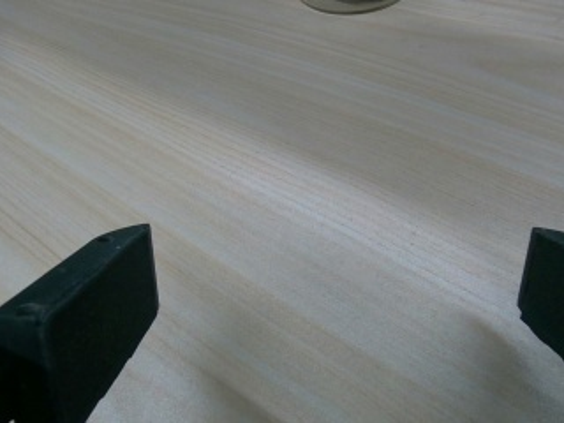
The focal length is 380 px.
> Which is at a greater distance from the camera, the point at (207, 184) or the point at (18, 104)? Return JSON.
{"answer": "point at (18, 104)"}
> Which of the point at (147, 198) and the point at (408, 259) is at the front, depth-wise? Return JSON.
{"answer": "point at (408, 259)"}
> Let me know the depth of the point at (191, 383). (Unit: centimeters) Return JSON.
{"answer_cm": 10.8}
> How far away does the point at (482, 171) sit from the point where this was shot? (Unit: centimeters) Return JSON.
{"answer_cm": 13.5}
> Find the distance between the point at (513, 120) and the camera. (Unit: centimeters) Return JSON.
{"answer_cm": 14.6}
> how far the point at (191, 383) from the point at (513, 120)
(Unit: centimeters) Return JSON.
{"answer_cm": 14.9}
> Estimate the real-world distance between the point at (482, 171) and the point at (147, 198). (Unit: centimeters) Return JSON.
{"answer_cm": 12.5}
